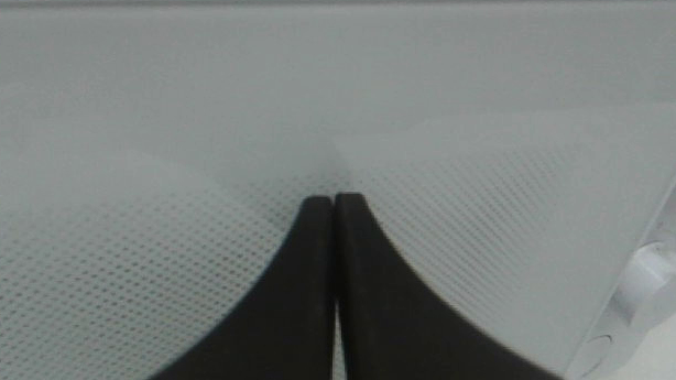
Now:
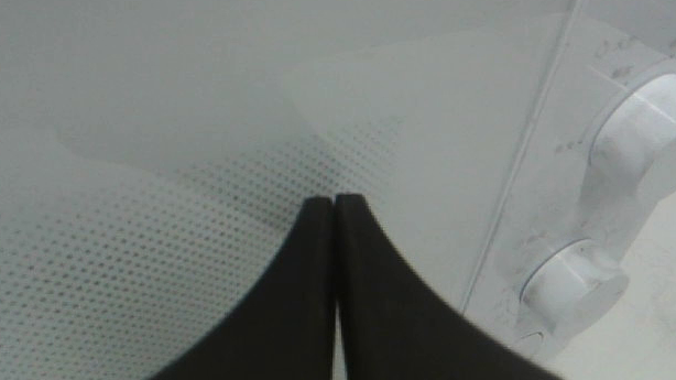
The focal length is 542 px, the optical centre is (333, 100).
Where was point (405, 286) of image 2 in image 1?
on the gripper
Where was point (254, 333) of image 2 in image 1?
on the gripper
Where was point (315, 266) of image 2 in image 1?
on the gripper
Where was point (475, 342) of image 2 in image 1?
on the gripper
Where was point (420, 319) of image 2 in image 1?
on the gripper
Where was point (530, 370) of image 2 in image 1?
on the gripper
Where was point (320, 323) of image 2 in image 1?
on the gripper
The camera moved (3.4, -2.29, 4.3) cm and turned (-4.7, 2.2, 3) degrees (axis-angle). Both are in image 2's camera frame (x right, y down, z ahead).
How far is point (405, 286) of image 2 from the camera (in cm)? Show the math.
In image 1: it moves with the camera, so can't triangulate
Estimated depth ≈ 8.1 cm
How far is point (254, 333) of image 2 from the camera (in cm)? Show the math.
In image 1: it moves with the camera, so can't triangulate
Estimated depth ≈ 7.0 cm
